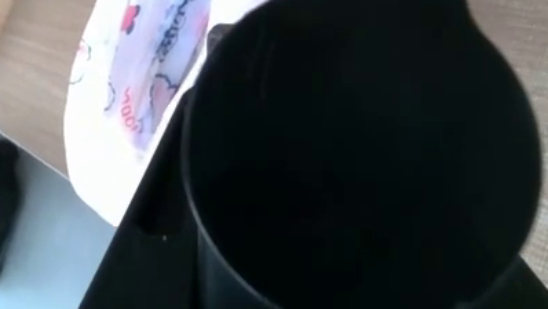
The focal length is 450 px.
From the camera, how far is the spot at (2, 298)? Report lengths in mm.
Looks like 1762 millimetres.
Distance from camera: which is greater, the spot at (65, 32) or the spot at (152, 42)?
Probably the spot at (65, 32).
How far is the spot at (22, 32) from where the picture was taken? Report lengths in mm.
641 millimetres.
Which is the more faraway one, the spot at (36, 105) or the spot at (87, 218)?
The spot at (87, 218) sits farther back.
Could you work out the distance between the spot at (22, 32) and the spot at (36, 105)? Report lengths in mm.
151 millimetres
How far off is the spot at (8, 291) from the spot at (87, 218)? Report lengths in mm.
About 524 millimetres, straight-line.
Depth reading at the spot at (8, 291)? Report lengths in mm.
The depth is 1750 millimetres.
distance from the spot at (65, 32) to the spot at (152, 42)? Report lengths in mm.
roughly 219 millimetres
